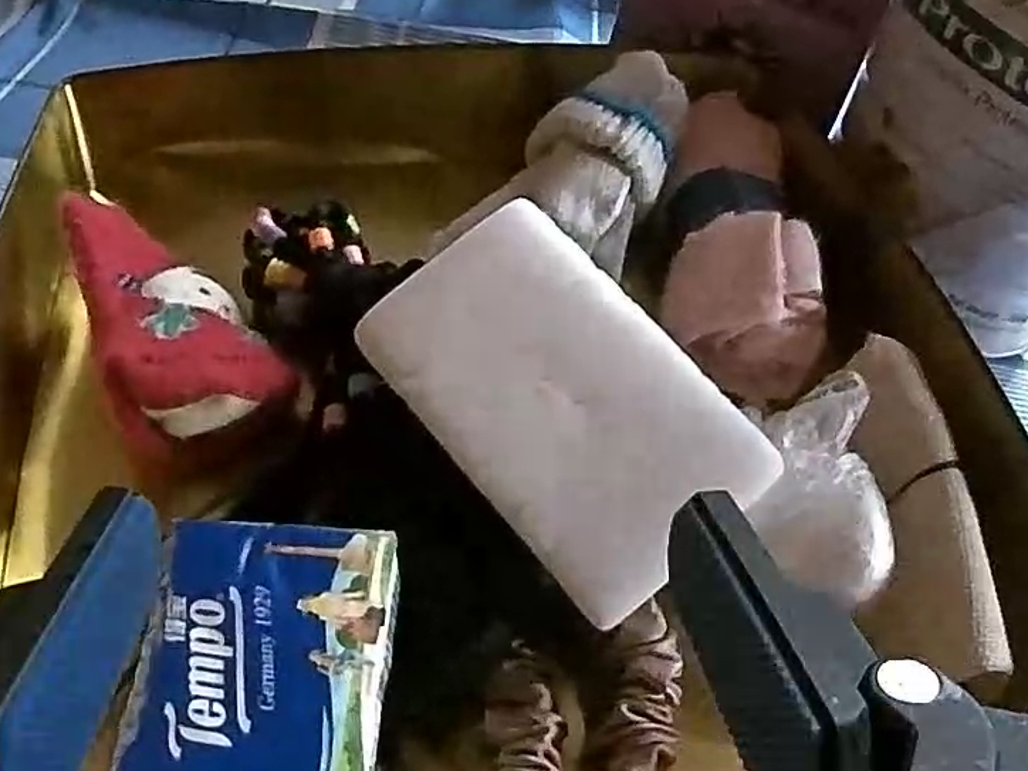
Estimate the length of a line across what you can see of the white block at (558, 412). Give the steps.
True size: about 5.6 cm
Endpoints: (474, 483), (658, 328)
Size in the image = sqrt((658 - 474)^2 + (483 - 328)^2) = 241 px
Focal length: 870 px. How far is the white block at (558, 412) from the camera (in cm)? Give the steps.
Distance from the camera = focal length * true size / size in the image = 870 * 5.6 / 241 = 20.2 cm
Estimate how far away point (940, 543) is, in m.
0.180
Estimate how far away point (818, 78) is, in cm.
31.7
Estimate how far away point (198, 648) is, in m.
0.167
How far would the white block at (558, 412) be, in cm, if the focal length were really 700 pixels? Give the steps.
Distance from the camera = focal length * true size / size in the image = 700 * 5.6 / 241 = 16.3 cm
